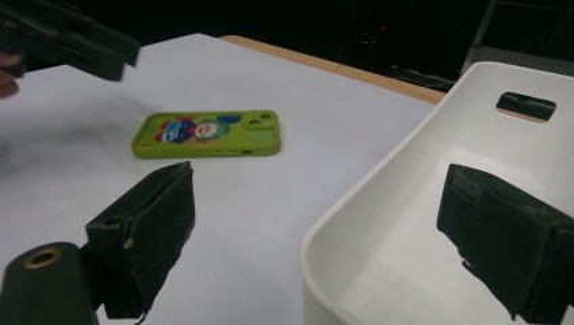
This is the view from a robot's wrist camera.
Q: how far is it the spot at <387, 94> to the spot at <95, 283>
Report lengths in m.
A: 0.424
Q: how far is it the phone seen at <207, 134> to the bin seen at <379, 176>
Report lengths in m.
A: 0.218
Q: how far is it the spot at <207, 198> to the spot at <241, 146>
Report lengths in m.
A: 0.067
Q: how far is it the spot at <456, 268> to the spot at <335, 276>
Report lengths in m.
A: 0.099
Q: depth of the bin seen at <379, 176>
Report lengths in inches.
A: 5.6
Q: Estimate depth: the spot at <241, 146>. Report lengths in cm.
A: 29.6
